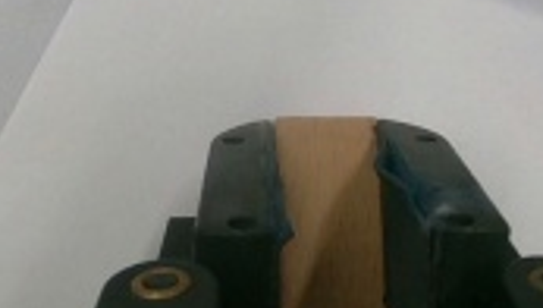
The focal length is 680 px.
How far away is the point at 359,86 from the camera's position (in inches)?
4.99

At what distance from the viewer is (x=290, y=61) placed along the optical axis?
129 millimetres

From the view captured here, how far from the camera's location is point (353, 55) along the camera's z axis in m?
0.129

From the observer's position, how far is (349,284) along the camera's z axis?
0.310ft

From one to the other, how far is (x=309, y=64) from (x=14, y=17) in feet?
0.187

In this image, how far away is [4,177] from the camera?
12.3 centimetres

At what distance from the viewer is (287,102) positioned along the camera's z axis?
0.126 m

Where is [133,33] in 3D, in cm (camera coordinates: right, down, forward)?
(-2.6, -2.2, 13.2)

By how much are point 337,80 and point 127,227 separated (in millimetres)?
46

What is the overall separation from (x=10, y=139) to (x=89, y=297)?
0.033m

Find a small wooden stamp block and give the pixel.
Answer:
(334, 243)

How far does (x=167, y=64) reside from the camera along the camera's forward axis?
0.425 ft

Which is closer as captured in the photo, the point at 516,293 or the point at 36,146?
the point at 516,293

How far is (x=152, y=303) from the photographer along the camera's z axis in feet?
0.235

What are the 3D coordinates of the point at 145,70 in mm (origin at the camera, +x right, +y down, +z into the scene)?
(-23, -15, 129)

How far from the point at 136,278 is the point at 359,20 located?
75 millimetres

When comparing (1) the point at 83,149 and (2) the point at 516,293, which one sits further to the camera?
(1) the point at 83,149
